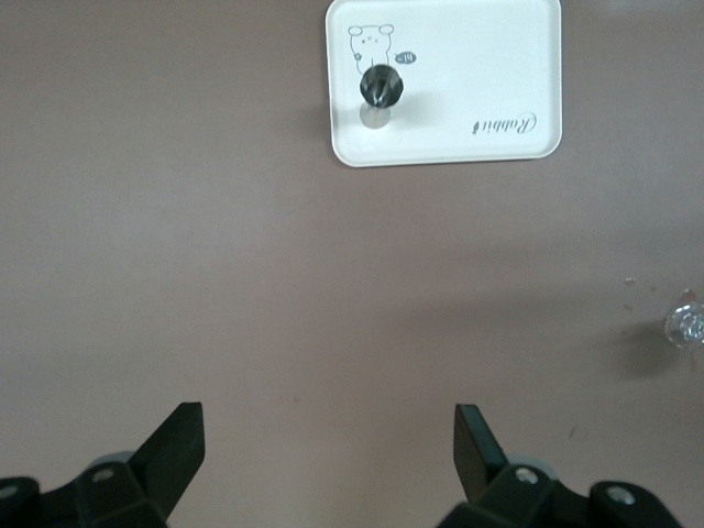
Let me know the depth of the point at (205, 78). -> 22.1 inches
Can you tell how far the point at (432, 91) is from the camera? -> 22.3 inches
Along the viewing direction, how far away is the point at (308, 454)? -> 24.4 inches
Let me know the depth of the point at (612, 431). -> 24.4 inches
